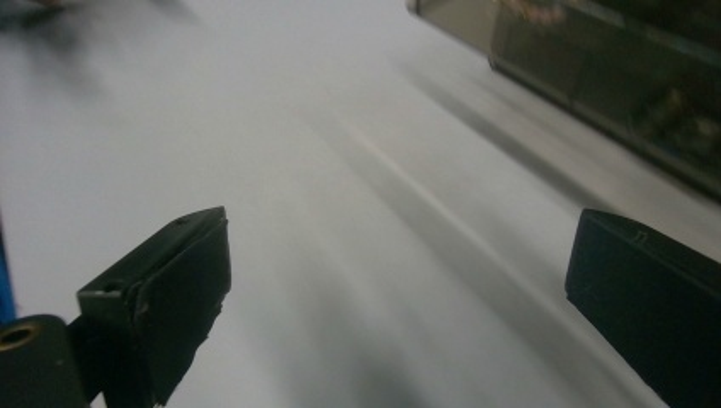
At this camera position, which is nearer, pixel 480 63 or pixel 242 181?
pixel 242 181

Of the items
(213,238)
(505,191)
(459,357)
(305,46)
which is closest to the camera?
(213,238)

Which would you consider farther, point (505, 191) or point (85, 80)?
point (85, 80)

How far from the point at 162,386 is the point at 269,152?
0.157m

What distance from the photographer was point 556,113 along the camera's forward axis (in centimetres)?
20.7

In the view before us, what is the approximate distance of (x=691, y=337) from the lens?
6.3 centimetres

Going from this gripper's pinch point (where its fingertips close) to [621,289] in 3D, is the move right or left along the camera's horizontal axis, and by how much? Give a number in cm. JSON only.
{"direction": "right", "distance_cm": 4.4}

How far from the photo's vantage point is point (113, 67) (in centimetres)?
26.7

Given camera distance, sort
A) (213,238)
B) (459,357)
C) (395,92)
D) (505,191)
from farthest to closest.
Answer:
(395,92), (505,191), (459,357), (213,238)

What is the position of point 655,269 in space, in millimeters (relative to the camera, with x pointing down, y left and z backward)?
(12, -55, -68)

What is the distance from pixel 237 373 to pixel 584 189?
17.6 centimetres

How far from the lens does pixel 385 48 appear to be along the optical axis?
252 millimetres

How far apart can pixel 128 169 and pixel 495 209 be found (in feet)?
0.660

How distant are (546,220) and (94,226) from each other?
22.5 cm

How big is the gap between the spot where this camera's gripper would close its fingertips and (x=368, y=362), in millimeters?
63

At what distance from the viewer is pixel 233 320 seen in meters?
0.156

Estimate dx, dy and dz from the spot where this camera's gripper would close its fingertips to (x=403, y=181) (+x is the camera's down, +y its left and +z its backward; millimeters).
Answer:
(-18, -14, -77)

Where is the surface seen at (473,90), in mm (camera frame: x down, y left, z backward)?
(-68, -68, -222)

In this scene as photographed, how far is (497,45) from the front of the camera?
0.130 m

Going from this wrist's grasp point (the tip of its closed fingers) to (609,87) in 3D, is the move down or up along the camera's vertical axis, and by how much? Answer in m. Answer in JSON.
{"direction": "up", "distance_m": 0.040}

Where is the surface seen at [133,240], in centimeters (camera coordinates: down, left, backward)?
(1.8, 11.3, -18.3)

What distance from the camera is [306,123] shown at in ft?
0.715

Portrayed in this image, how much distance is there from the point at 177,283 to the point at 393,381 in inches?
3.89

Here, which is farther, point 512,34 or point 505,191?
point 505,191

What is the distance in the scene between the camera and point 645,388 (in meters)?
0.130

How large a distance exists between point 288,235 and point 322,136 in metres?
0.064

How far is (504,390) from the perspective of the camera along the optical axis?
13.3 centimetres
